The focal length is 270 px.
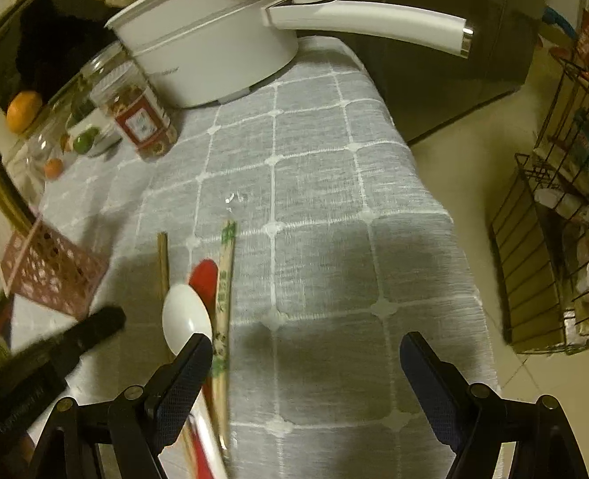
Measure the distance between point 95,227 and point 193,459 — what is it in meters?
0.267

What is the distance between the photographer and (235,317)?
0.178m

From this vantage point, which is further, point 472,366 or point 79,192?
point 79,192

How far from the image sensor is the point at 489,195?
509 mm

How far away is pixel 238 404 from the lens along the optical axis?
149 mm

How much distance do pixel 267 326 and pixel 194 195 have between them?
14.3cm

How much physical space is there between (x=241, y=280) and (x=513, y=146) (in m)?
0.819

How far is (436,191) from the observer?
542 mm

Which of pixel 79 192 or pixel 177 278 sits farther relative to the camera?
pixel 79 192

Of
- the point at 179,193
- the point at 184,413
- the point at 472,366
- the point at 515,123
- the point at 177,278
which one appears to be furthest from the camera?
the point at 515,123

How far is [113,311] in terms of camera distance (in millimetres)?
138

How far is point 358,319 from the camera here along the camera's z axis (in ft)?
0.523

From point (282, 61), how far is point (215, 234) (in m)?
0.238

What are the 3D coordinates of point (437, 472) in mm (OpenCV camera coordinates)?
(83, 134, 98)

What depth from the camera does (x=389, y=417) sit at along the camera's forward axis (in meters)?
0.125

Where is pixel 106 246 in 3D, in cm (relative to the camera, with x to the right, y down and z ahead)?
(-20.3, 0.3, 24.4)

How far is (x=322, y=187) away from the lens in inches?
8.31

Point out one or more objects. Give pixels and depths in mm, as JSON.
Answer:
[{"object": "checked tablecloth", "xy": [328, 226], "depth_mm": 194}]
